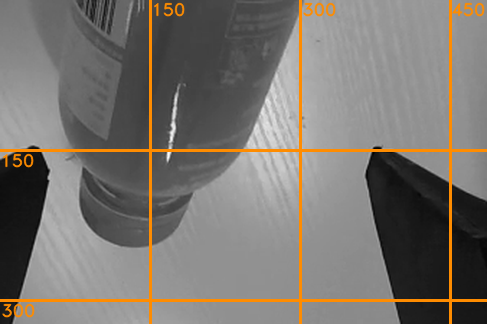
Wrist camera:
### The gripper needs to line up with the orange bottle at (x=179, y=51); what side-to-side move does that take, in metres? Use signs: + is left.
0.006

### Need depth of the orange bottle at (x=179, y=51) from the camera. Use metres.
0.138

